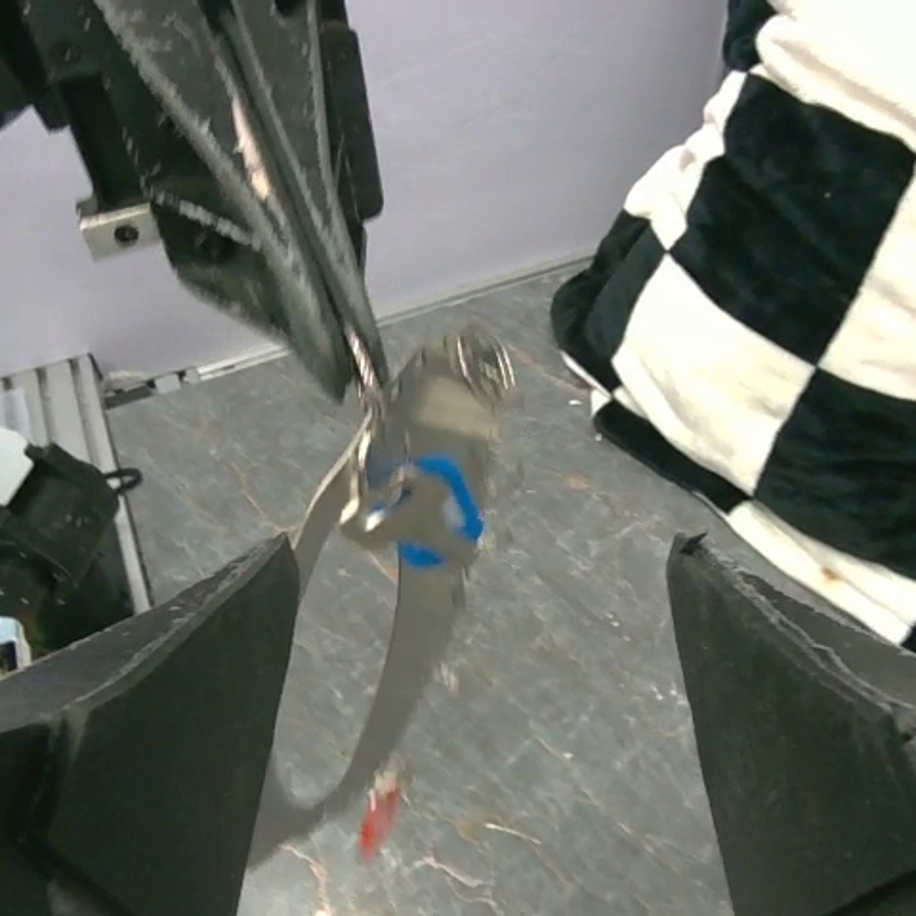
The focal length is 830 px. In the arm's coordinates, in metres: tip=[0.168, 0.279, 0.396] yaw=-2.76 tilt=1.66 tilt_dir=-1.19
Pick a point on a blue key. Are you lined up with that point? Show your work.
Blue key: pixel (466, 500)
Spot straight below the gripper: below the image
Error right in the image ≈ -0.003 m
Error up in the image ≈ 0.030 m
Image right, in the arm's axes = (cos(yaw), sin(yaw)) = (cos(-2.76), sin(-2.76)) = (-0.928, -0.372)
Image up, in the arm's axes = (-sin(yaw), cos(yaw)) = (0.372, -0.928)
Move = error right × image right + error up × image up = -0.003 × (-0.928, -0.372) + 0.030 × (0.372, -0.928) = (0.014, -0.027) m
Target = tip + move = (0.168, 0.279) + (0.014, -0.027) = (0.182, 0.252) m
Distance to move = √(0.014² + (-0.027)²) = 0.030 m
Lined up (within 0.02 m)? 0.030 ≥ 0.02, so no
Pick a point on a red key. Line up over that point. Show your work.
Red key: pixel (378, 817)
Spot straight below the gripper: below the image
Error right in the image ≈ -0.068 m
Error up in the image ≈ 0.098 m
Image right, in the arm's axes = (cos(yaw), sin(yaw)) = (cos(-2.76), sin(-2.76)) = (-0.928, -0.372)
Image up, in the arm's axes = (-sin(yaw), cos(yaw)) = (0.372, -0.928)
Move = error right × image right + error up × image up = -0.068 × (-0.928, -0.372) + 0.098 × (0.372, -0.928) = (0.100, -0.066) m
Target = tip + move = (0.168, 0.279) + (0.100, -0.066) = (0.268, 0.213) m
Distance to move = √(0.100² + (-0.066)²) = 0.120 m
Lined up to begin with (within 0.02 m)? 0.120 ≥ 0.02, so no
